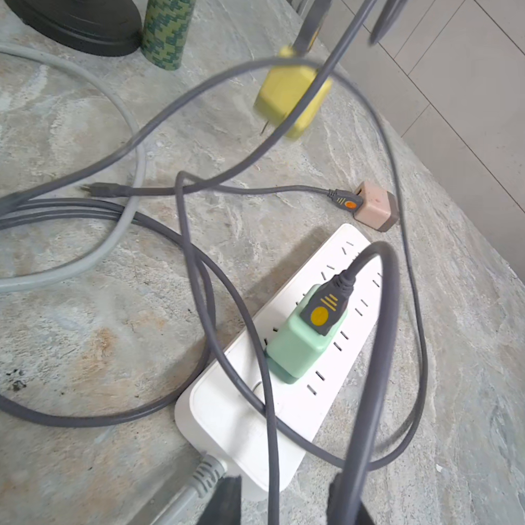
<question>whats the distance to the green charger located at (286, 349) from the gripper fingers
(in m) Format: JSON</question>
<answer>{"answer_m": 0.103}</answer>
